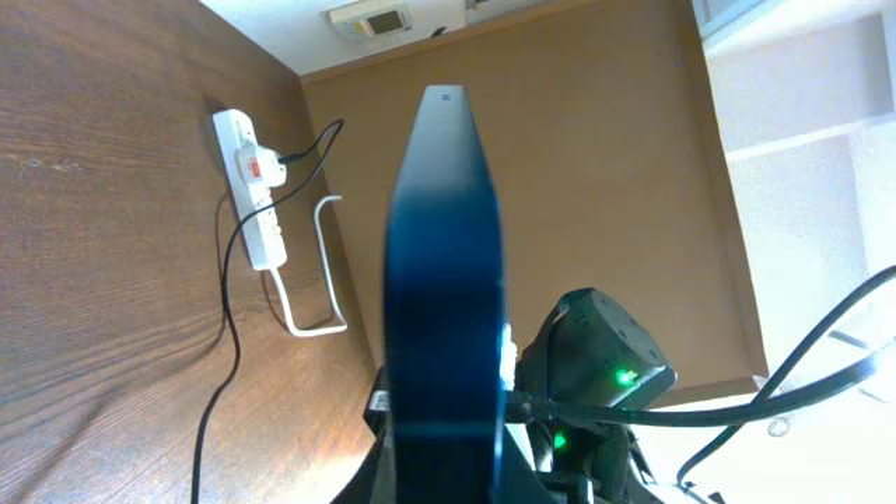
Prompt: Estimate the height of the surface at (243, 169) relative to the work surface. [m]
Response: ~0.03 metres

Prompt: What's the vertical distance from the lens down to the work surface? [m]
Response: ~0.29 metres

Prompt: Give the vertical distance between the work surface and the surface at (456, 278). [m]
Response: ~0.29 metres

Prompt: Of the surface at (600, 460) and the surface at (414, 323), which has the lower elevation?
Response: the surface at (414, 323)

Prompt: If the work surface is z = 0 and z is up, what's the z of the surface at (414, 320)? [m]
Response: ~0.28 metres

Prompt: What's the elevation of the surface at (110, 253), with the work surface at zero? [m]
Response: ~0.00 metres

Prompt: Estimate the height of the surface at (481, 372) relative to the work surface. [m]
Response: ~0.29 metres

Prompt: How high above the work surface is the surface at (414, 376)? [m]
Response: ~0.28 metres

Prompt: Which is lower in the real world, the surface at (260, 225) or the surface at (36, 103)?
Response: the surface at (36, 103)

